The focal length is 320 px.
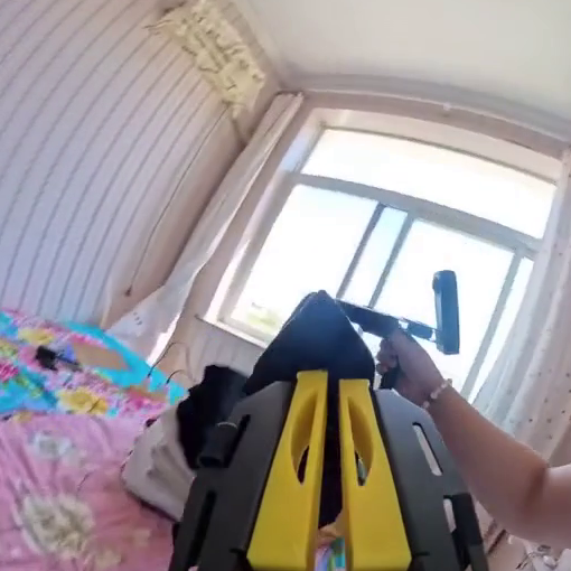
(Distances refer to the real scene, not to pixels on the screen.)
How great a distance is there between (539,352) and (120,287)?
10.852ft

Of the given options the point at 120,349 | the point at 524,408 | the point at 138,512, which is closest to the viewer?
the point at 138,512

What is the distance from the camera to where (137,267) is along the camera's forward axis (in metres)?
2.71

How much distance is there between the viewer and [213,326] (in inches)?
109.41

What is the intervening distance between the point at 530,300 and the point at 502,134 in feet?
5.10

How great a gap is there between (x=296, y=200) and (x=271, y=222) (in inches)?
13.00

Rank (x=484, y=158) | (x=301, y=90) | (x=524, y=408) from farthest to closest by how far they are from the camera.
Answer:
1. (x=301, y=90)
2. (x=484, y=158)
3. (x=524, y=408)

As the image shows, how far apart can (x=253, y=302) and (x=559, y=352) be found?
8.365 ft

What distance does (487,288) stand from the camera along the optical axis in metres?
2.29

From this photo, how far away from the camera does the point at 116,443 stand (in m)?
1.01

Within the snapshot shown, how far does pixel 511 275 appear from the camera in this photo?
7.332 ft

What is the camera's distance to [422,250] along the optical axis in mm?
2569

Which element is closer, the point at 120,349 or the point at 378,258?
the point at 120,349

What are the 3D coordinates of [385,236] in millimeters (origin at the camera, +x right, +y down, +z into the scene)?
(858, -452, 2708)

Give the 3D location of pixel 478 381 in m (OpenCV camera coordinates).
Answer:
(1.476, 0.673, 2.033)

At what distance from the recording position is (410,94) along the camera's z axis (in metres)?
2.62

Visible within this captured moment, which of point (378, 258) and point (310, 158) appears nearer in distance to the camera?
point (378, 258)

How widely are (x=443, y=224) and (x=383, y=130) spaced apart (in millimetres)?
1250

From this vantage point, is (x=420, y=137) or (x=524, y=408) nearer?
(x=524, y=408)

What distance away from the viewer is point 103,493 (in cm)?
72.4

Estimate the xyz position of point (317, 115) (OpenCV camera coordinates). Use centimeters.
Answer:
(27.6, -185.2, 325.7)

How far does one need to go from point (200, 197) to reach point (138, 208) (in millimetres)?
657

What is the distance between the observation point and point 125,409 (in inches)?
53.20
